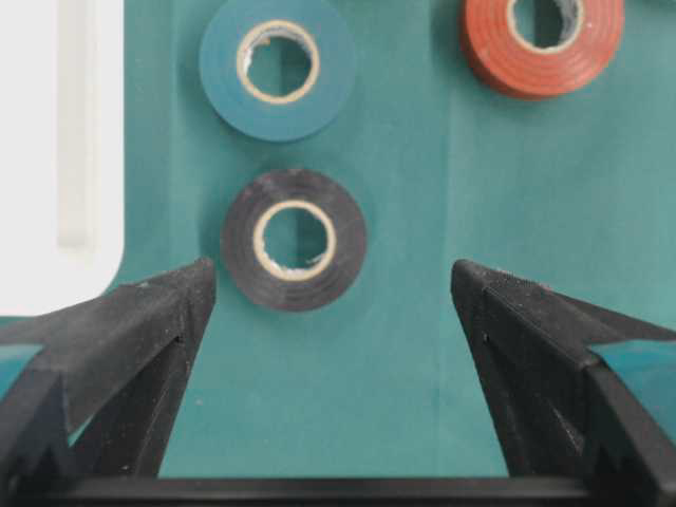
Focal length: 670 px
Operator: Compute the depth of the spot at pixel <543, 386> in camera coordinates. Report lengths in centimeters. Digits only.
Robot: 11.7
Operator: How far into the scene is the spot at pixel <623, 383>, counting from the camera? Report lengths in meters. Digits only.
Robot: 0.092
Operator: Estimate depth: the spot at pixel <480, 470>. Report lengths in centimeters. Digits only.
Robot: 34.1
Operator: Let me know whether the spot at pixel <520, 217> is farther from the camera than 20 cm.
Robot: yes
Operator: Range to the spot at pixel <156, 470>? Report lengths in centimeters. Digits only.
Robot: 12.9
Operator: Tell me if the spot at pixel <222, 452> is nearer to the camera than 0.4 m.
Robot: yes
